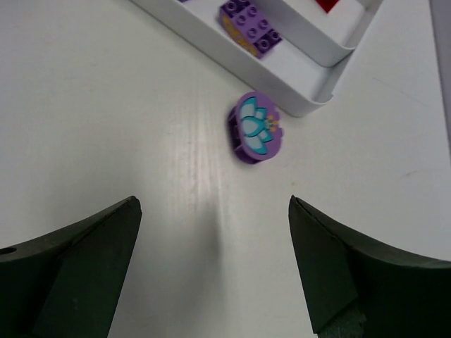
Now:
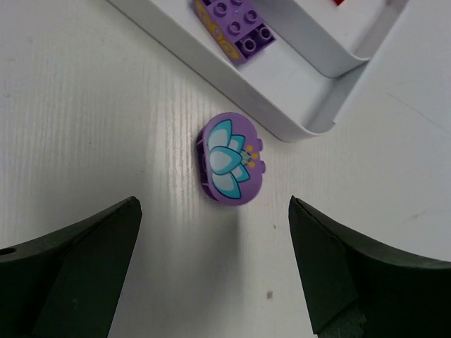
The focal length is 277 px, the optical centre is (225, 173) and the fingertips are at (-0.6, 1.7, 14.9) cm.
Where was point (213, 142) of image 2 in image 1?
[244, 113]
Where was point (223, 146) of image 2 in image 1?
[251, 116]
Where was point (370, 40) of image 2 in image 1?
[355, 36]
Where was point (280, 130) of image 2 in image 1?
[291, 107]
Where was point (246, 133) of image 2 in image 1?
[268, 106]
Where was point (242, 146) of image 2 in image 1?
[265, 116]
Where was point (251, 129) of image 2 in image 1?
[271, 104]
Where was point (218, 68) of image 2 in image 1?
[243, 60]
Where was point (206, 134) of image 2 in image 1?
[238, 108]
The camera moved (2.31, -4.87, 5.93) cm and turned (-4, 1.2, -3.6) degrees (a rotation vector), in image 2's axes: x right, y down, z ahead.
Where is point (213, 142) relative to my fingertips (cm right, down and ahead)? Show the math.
Match in image 1: (244, 113)
Lens distortion: small
Without the rotation = (244, 113) rotated by (4, -1.2, 3.6) degrees = (243, 94)
Disparity in y = 94 - 142 = -48 px
Pixels from centre = 94 - 173 = -79 px
Depth = (focal length × move down - pixels from centre × move ahead) / disparity = (277 × (-4.87) - (-79) × 5.93) / (-48) = (-1348.99 - (-468.47)) / (-48) = -880.52 / (-48) = 18.3 cm
Right of the camera = (x - centre x) × depth / focal length = (213 - 225) × 18.3 / 277 = -0.8 cm
Down from the camera = (y - centre y) × depth / focal length = (142 - 173) × 18.3 / 277 = -2.0 cm
From the fingertips = (right, down, depth) - fingertips = (-0.8, -2.0, 18.3) - (-0.6, 1.7, 14.9) = (-0.2, -3.7, 3.4) cm
Between the fingers? no
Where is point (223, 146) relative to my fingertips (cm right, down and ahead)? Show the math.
Match in image 1: (251, 116)
Lens distortion: small
Without the rotation = (251, 116) rotated by (4, -1.2, 3.6) degrees = (250, 97)
Disparity in y = 97 - 146 = -49 px
Pixels from centre = 97 - 173 = -76 px
Depth = (focal length × move down - pixels from centre × move ahead) / disparity = (277 × (-4.87) - (-76) × 5.93) / (-49) = (-1348.99 - (-450.68)) / (-49) = -898.31 / (-49) = 18.3 cm
Right of the camera = (x - centre x) × depth / focal length = (223 - 225) × 18.3 / 277 = -0.1 cm
Down from the camera = (y - centre y) × depth / focal length = (146 - 173) × 18.3 / 277 = -1.8 cm
From the fingertips = (right, down, depth) - fingertips = (-0.1, -1.8, 18.3) - (-0.6, 1.7, 14.9) = (0.5, -3.5, 3.4) cm
Between the fingers? no
